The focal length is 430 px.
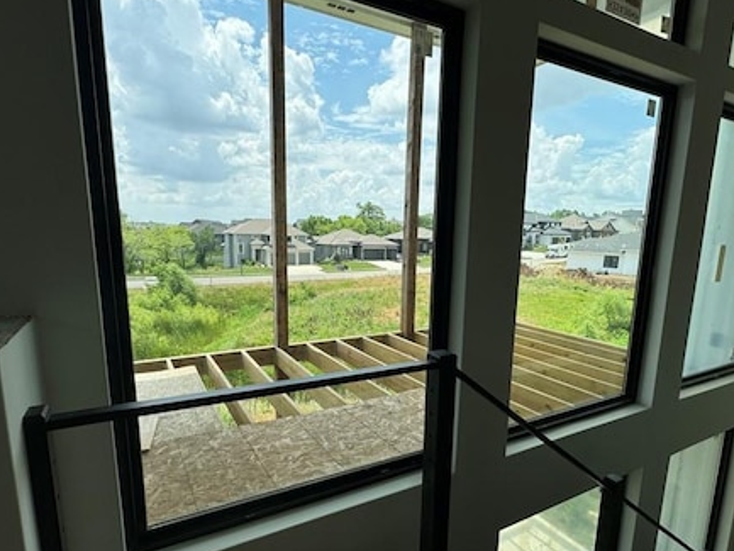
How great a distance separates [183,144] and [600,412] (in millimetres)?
2748

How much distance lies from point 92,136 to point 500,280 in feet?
5.22

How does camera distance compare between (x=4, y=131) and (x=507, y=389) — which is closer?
(x=4, y=131)

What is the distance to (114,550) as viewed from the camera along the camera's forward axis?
4.24ft

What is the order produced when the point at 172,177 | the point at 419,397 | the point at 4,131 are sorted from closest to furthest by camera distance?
the point at 4,131
the point at 172,177
the point at 419,397

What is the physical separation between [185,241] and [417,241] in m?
1.01

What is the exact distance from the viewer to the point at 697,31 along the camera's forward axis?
98.9 inches

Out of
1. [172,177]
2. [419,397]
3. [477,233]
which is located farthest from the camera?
[419,397]

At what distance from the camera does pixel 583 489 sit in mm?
2478

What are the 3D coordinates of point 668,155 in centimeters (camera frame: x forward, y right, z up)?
(265, 185, 72)

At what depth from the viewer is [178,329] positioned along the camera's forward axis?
1.58 metres

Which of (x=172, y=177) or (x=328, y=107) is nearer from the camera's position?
(x=172, y=177)

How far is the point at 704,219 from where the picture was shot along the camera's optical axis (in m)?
2.75

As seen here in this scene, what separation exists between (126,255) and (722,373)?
431 centimetres

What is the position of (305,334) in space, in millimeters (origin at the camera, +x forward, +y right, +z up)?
(2243, -310, -319)

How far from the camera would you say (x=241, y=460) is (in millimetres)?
1758

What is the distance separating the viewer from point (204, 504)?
1.55 metres

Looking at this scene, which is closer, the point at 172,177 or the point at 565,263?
the point at 172,177

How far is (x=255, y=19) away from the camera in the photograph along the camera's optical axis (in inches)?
67.4

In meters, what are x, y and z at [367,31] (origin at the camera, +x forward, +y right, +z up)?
(1.97, 0.01, 1.03)

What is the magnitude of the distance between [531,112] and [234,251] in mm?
1403

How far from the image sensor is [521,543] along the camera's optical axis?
2.41 m

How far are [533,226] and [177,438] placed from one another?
1947 mm
